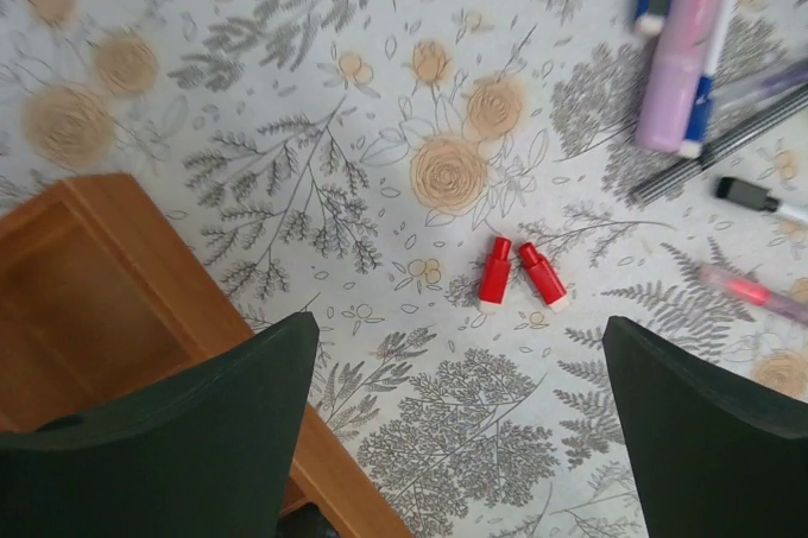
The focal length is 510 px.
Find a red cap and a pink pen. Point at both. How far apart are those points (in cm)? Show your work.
Red cap: at (497, 267), depth ~ 26.5 cm
Pink pen: at (679, 59), depth ~ 24.8 cm
Gap across the image ~ 13.5 cm
Depth gap = 26.5 - 24.8 = 1.7 cm
Straight-line distance = sqrt(gap across the image**2 + depth gap**2) = sqrt(13.5**2 + 1.7**2) = 13.6 cm
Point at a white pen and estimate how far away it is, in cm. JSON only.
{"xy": [734, 190], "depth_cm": 27.0}
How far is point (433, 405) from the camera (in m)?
0.290
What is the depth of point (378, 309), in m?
0.275
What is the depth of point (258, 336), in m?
0.122
